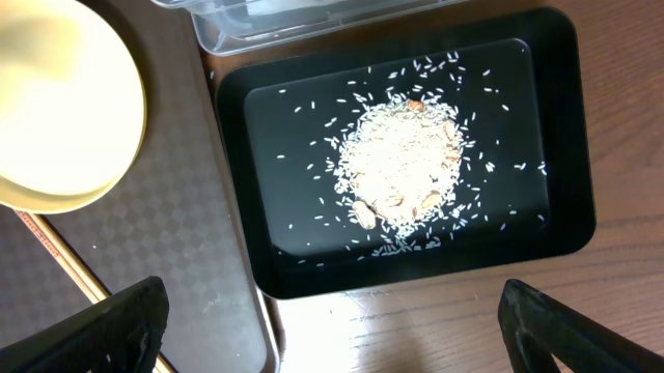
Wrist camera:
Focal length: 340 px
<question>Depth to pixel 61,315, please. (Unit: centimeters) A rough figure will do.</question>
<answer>32 cm</answer>
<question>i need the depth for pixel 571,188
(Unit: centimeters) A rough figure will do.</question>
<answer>27 cm</answer>
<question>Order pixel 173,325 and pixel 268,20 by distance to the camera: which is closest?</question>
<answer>Pixel 268,20</answer>
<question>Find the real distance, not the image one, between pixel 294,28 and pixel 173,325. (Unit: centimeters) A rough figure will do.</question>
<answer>29 cm</answer>
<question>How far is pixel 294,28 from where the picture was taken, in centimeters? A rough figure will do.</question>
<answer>28 cm</answer>
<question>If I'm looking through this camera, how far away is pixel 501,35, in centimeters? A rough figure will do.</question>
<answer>27 cm</answer>
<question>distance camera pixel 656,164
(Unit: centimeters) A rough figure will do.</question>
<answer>29 cm</answer>
